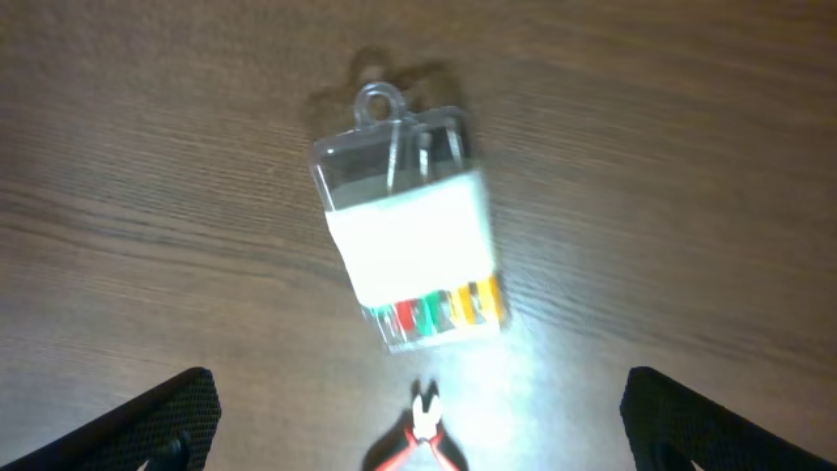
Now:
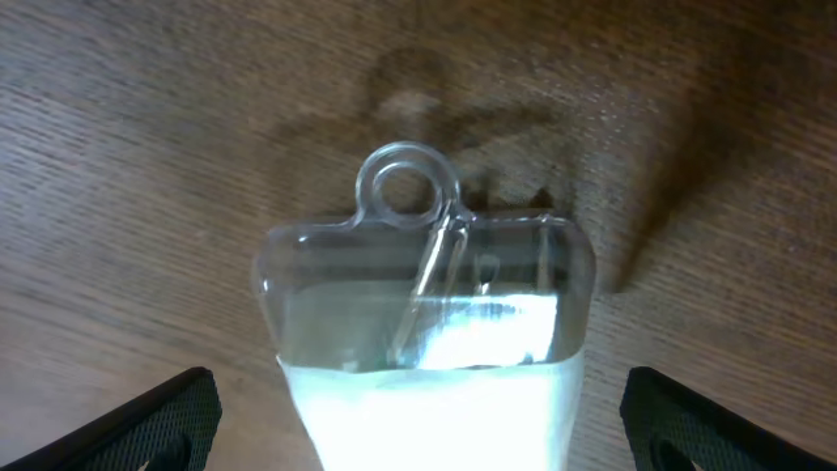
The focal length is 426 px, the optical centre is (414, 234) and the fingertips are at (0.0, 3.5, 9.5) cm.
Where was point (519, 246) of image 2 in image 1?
[435, 119]
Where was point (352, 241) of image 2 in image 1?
[355, 137]
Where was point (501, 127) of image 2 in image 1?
[419, 75]
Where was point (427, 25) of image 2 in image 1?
[375, 34]
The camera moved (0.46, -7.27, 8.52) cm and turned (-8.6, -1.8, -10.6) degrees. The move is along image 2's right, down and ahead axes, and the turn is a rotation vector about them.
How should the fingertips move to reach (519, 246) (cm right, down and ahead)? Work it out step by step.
Match in image 1: (435, 119)
Lens distortion: small
Corrected for the turn = (435, 119) rotated by (8.6, 1.8, 10.6) degrees = (478, 54)
Parallax in y = 54 - 246 = -192 px
Pixels from centre = 54 - 234 = -180 px
Depth = (focal length × move down - pixels from centre × move ahead) / parallax = (426 × (-7.27) - (-180) × 8.52) / (-192) = (-3097.02 - (-1533.6)) / (-192) = -1563.42 / (-192) = 8.1 cm
Right of the camera = (x - centre x) × depth / focal length = (519 - 414) × 8.1 / 426 = 2.0 cm
Down from the camera = (y - centre y) × depth / focal length = (246 - 234) × 8.1 / 426 = 0.2 cm
From the fingertips = (right, down, depth) - fingertips = (2.0, 0.2, 8.1) - (0.0, 3.5, 9.5) = (2.0, -3.3, -1.4) cm
Between the fingers? no
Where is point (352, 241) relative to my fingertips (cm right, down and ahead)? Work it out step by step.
Match in image 1: (355, 137)
Lens distortion: small
Corrected for the turn = (355, 137) rotated by (8.6, 1.8, 10.6) degrees = (392, 59)
Parallax in y = 59 - 241 = -182 px
Pixels from centre = 59 - 234 = -175 px
Depth = (focal length × move down - pixels from centre × move ahead) / parallax = (426 × (-7.27) - (-175) × 8.52) / (-182) = (-3097.02 - (-1491)) / (-182) = -1606.02 / (-182) = 8.8 cm
Right of the camera = (x - centre x) × depth / focal length = (352 - 414) × 8.8 / 426 = -1.3 cm
Down from the camera = (y - centre y) × depth / focal length = (241 - 234) × 8.8 / 426 = 0.1 cm
From the fingertips = (right, down, depth) - fingertips = (-1.3, 0.1, 8.8) - (0.0, 3.5, 9.5) = (-1.3, -3.4, -0.7) cm
Between the fingers? no
